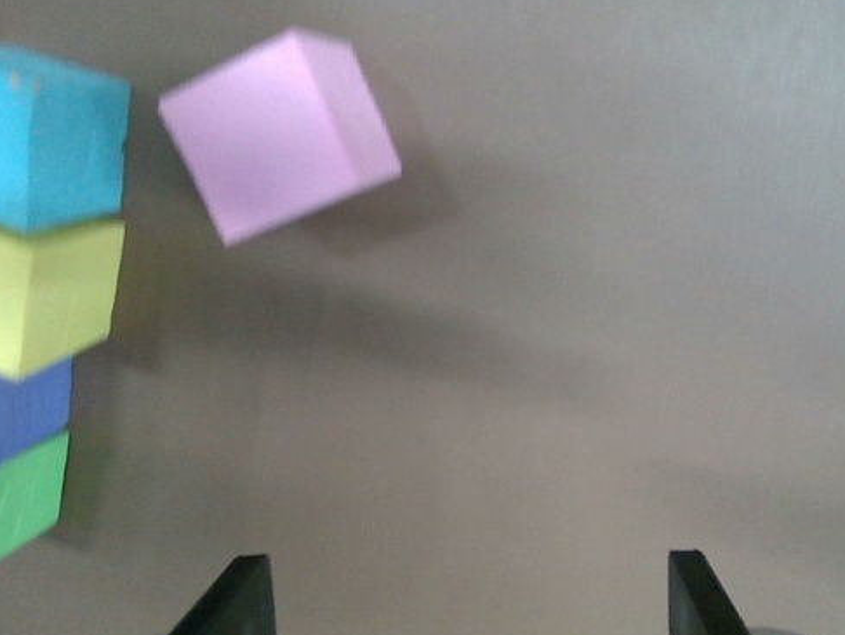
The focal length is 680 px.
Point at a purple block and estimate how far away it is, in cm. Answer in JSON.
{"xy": [279, 131], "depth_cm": 24.1}
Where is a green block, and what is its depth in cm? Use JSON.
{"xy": [9, 505], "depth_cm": 34.3}
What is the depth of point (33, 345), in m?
0.296
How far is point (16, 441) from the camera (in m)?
0.336
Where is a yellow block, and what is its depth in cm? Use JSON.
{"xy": [35, 294], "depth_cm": 28.8}
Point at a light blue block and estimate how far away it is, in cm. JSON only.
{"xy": [39, 120], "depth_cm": 26.1}
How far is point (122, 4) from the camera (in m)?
0.295
